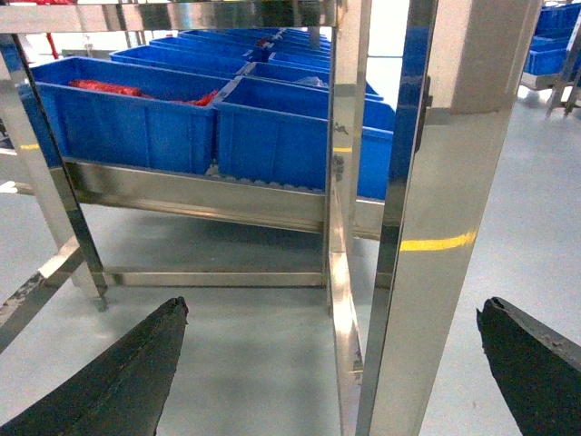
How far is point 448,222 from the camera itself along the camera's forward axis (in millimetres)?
176

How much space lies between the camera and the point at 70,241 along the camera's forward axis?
30.65 inches

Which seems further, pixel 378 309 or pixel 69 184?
pixel 69 184

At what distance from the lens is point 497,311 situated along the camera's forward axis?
3.53 inches

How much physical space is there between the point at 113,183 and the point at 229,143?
28.4 cm

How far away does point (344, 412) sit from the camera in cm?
46.2

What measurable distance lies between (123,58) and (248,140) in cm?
70.3

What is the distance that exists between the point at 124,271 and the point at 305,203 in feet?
1.565

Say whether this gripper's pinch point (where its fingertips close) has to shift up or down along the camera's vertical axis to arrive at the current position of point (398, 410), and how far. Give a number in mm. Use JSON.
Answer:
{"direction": "down", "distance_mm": 110}

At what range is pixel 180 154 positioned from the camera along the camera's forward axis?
84.5 centimetres

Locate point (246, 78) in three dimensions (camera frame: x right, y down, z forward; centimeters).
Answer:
(-14.7, -43.4, 106.0)

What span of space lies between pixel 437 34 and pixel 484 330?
0.357ft

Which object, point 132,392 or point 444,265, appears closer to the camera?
point 132,392

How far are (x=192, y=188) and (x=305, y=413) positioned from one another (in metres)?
0.534

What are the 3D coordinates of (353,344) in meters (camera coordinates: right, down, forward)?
(0.089, 0.185, 0.567)

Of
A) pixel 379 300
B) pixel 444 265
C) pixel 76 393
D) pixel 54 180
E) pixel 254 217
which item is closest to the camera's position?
pixel 76 393

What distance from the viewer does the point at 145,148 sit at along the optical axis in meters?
0.836

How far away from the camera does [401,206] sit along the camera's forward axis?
177mm

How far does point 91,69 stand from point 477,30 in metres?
1.196

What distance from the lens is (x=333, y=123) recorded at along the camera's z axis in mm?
658

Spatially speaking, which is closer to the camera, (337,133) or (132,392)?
(132,392)

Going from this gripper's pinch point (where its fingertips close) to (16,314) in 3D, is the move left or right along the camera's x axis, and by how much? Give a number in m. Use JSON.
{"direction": "left", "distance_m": 0.493}

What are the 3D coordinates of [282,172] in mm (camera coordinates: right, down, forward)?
(-34, -130, 871)

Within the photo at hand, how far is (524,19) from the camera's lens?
0.440ft

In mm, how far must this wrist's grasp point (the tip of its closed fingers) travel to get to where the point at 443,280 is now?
115

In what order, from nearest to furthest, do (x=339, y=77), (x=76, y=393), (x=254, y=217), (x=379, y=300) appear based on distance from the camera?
1. (x=76, y=393)
2. (x=379, y=300)
3. (x=339, y=77)
4. (x=254, y=217)

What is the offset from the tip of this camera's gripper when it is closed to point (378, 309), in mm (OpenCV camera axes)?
(40, 27, 119)
